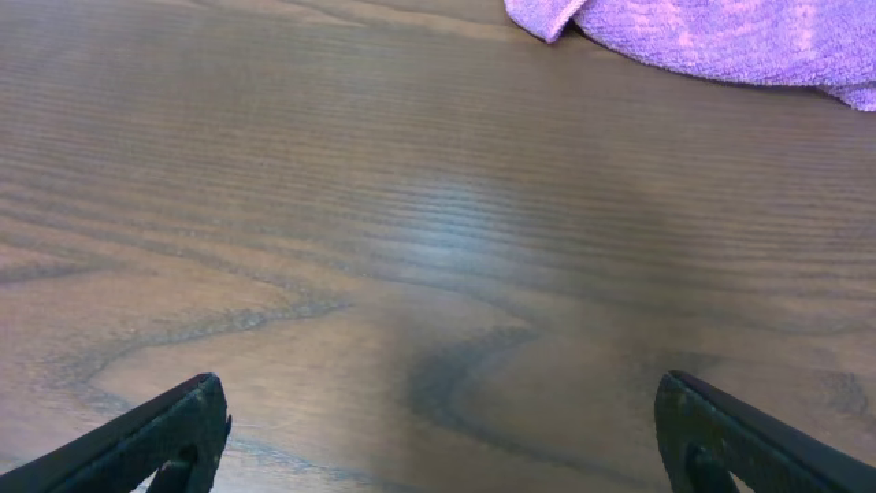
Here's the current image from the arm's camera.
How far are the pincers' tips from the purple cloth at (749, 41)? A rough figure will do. about 28 cm
